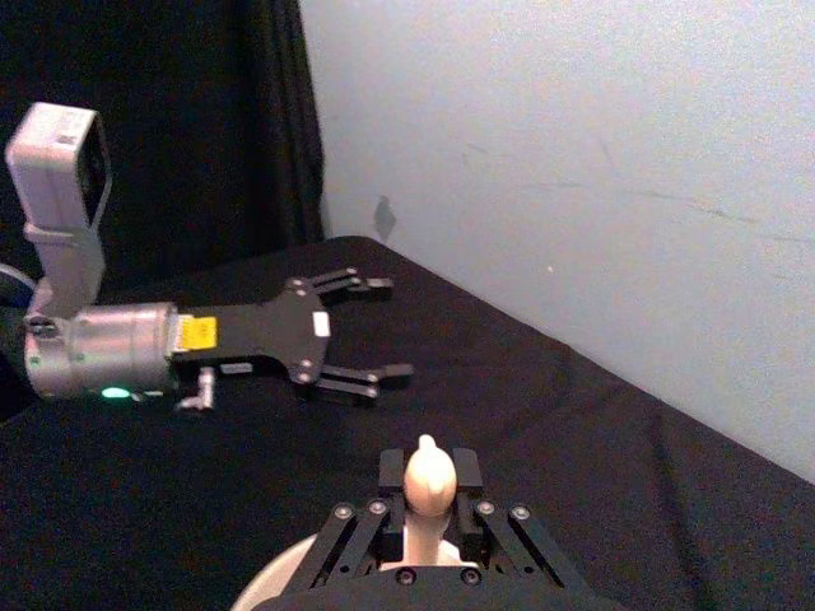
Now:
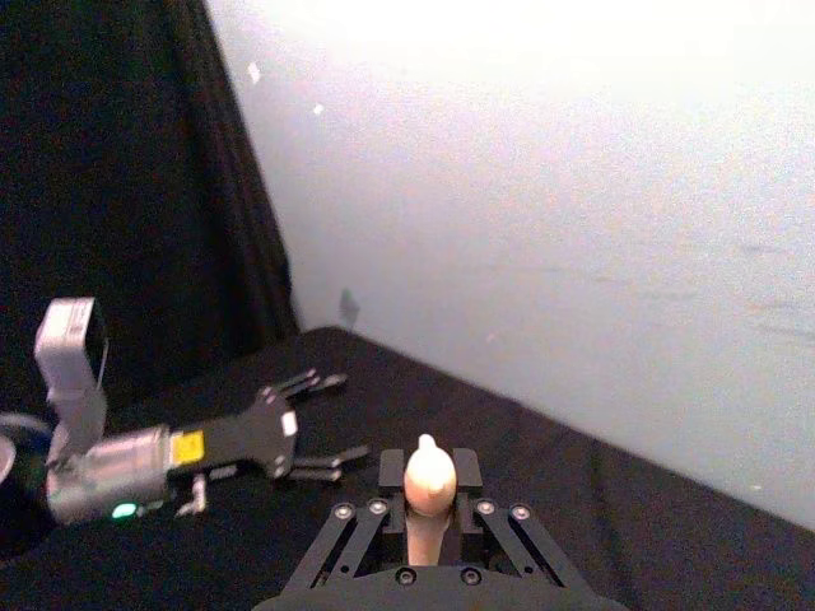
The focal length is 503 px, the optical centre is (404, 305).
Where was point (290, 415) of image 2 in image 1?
[323, 316]
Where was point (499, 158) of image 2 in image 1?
[615, 44]
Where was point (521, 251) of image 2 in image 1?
[615, 167]
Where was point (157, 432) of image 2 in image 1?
[162, 308]
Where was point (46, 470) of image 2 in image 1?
[24, 330]
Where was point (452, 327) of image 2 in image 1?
[505, 252]
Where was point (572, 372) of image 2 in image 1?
[645, 319]
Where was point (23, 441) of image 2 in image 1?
[4, 294]
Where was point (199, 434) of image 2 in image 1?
[212, 320]
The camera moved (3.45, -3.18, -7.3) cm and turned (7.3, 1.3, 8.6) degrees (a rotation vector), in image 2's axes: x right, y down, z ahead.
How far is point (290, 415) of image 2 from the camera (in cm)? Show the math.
Match in image 1: (323, 316)
Lens distortion: small
With the camera's turn undone = (323, 316) rotated by (-7.3, -1.3, -8.6) degrees = (318, 394)
Parallax in x = 318 - 290 = 28 px
Pixels from centre = 318 - 404 = -86 px
Depth = (focal length * move right - pixels from centre * move ahead) / parallax = (503 * 3.45 - (-86) * (-7.3)) / 28 = (1735.35 - 627.8) / 28 = 1107.55 / 28 = 39.6 cm
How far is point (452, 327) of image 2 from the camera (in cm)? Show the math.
Match in image 1: (505, 252)
Lens distortion: small
With the camera's turn undone = (505, 252) rotated by (-7.3, -1.3, -8.6) degrees = (488, 303)
Parallax in x = 488 - 452 = 36 px
Pixels from centre = 488 - 404 = 84 px
Depth = (focal length * move right - pixels from centre * move ahead) / parallax = (503 * 3.45 - 84 * (-7.3)) / 36 = (1735.35 - (-613.2)) / 36 = 2348.55 / 36 = 65.2 cm
